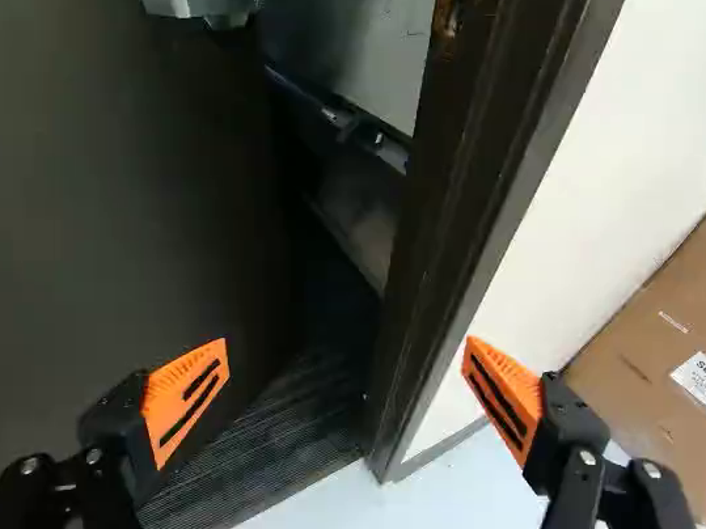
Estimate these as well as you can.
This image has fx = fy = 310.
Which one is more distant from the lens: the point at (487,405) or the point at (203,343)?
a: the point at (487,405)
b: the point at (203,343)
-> b
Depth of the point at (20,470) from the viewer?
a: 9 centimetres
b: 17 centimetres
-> a
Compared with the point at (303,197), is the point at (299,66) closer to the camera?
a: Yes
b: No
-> a
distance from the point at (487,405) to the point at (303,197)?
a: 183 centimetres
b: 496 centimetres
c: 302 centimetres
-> a
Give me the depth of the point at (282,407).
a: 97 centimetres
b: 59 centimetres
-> a
